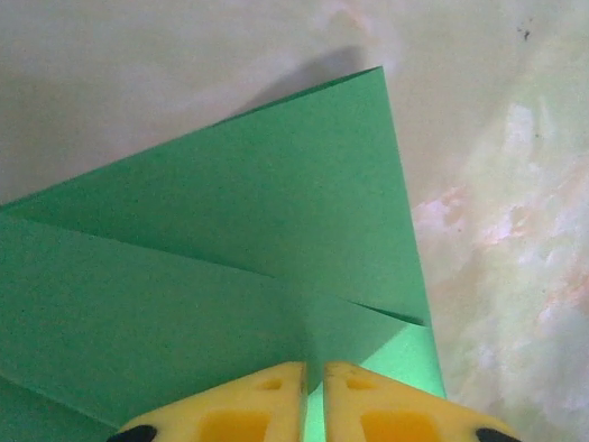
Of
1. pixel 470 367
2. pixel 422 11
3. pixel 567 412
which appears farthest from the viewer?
pixel 567 412

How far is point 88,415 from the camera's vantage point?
0.228 feet

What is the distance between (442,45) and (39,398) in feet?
0.335

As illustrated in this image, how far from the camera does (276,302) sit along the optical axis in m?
0.084

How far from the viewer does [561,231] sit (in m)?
0.140

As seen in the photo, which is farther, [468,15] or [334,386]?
[468,15]

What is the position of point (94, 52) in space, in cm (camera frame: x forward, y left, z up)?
(6.3, 2.8, 2.4)

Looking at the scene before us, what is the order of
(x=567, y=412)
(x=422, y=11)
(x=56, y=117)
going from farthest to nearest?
(x=567, y=412) > (x=422, y=11) > (x=56, y=117)

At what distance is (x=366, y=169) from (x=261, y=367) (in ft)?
0.145

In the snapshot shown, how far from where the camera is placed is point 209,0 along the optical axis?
2.74 inches

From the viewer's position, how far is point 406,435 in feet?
0.230

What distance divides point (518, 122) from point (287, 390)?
0.307 feet

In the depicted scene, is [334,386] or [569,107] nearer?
[334,386]

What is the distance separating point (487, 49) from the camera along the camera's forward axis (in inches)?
4.15

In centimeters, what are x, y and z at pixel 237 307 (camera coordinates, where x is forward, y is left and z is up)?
(8.0, 1.0, -1.6)

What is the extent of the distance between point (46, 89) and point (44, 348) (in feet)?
0.120

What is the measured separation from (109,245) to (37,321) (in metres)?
0.014

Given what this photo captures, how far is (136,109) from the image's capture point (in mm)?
68

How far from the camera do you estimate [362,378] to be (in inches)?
3.16

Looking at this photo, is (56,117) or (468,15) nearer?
(56,117)

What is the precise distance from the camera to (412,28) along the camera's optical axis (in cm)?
9.2

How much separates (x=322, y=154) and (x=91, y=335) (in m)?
0.050

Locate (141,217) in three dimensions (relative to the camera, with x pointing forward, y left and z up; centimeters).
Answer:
(6.9, 2.4, 0.1)
